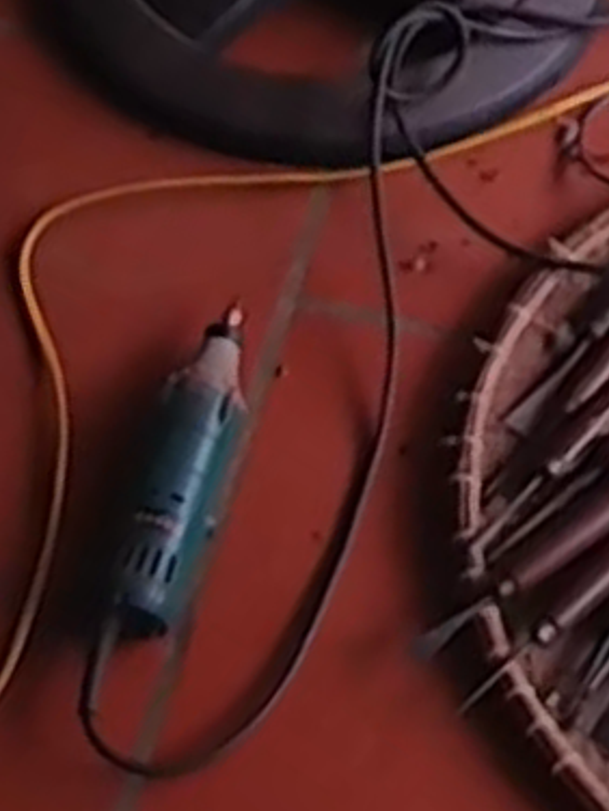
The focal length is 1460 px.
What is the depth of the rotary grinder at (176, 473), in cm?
84.7
